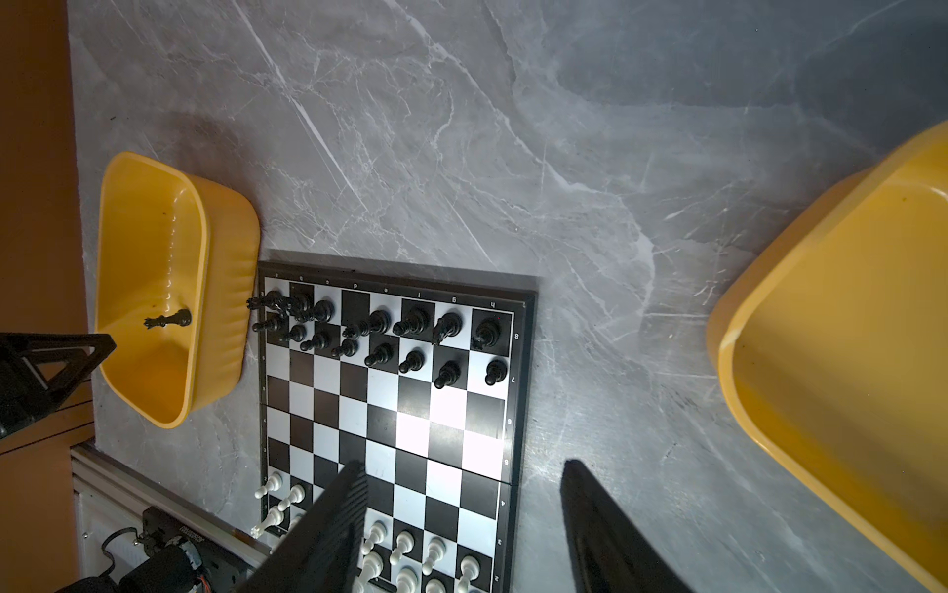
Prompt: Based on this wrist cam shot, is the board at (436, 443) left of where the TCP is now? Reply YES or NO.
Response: YES

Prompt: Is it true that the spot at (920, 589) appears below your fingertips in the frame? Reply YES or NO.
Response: YES.

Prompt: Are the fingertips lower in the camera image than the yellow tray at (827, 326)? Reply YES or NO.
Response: YES.

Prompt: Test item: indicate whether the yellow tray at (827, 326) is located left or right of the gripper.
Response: Right, as far as I can tell.

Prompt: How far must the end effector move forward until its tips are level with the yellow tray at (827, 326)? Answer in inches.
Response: Close to 4.0 inches.

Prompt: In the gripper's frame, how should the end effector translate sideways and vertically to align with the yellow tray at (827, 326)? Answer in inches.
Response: It's 8.5 inches to the right and 0.8 inches down.

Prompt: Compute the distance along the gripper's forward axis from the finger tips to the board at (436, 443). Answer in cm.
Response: About 13.5 centimeters, forward only.

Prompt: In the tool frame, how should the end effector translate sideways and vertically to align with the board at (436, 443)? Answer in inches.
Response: To line the gripper up with the board at (436, 443) in its own frame, it should move 0.8 inches to the left and 5.9 inches down.

